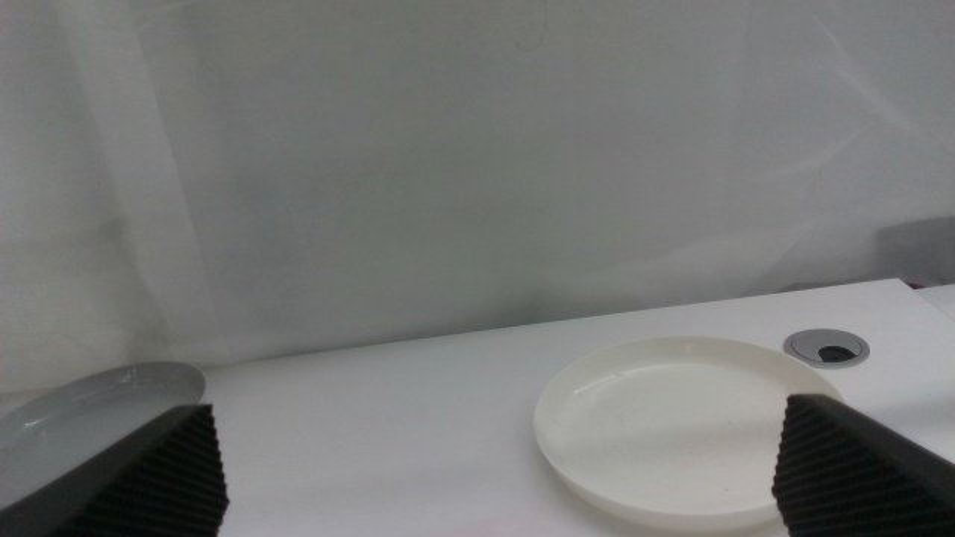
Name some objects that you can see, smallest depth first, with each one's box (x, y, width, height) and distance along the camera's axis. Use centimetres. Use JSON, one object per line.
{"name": "white plate", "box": [534, 337, 308, 196], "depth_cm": 42.7}
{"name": "white plate", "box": [0, 362, 204, 147], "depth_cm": 56.0}

